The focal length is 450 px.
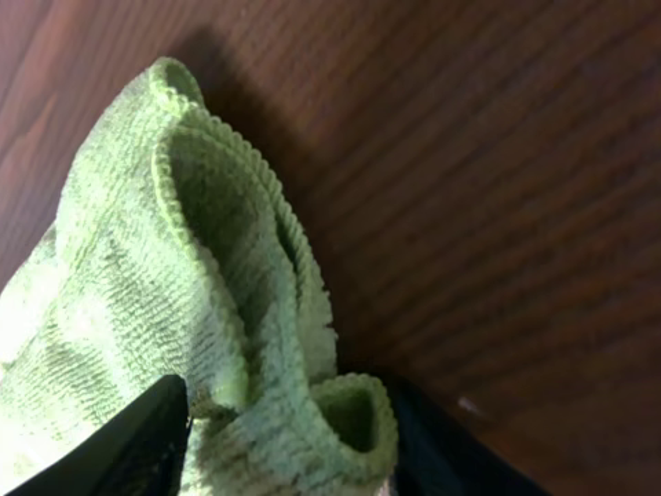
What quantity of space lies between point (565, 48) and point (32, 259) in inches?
6.23

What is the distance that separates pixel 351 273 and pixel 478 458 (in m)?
0.042

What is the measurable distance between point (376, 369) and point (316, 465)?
0.029 meters

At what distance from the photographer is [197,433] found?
0.275 feet

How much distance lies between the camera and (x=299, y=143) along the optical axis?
96mm

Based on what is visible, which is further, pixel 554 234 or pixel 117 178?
pixel 117 178

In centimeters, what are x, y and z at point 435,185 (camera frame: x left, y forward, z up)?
(-1.9, 8.3, 1.1)

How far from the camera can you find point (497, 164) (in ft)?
0.254

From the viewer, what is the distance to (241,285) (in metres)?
0.088

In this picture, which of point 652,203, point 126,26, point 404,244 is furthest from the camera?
point 126,26

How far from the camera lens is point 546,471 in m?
0.084

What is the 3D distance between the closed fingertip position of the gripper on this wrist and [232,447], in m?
0.015

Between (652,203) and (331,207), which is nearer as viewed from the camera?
(652,203)

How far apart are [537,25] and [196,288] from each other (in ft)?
0.239

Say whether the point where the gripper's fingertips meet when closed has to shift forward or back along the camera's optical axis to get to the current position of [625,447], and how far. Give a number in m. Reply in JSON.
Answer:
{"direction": "back", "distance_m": 0.018}

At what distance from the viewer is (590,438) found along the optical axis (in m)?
0.079

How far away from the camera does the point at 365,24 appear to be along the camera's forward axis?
84 millimetres

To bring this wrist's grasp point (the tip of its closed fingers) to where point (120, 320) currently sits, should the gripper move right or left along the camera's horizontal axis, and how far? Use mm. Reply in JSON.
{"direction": "left", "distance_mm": 42}

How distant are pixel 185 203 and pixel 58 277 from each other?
0.066 metres

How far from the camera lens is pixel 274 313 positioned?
82 millimetres

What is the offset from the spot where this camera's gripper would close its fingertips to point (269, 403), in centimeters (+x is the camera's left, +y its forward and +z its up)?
(0.1, -1.6, 0.7)

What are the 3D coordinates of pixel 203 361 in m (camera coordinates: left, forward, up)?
(0.025, 0.087, -0.023)

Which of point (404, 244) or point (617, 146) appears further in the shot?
point (404, 244)

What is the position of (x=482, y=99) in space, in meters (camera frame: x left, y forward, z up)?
(-0.025, 0.077, 0.025)

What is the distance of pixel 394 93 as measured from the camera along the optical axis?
0.275 feet

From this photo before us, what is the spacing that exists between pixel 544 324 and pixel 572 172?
1.00 inches

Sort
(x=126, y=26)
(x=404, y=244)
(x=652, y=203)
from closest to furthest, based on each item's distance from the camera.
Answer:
1. (x=652, y=203)
2. (x=404, y=244)
3. (x=126, y=26)
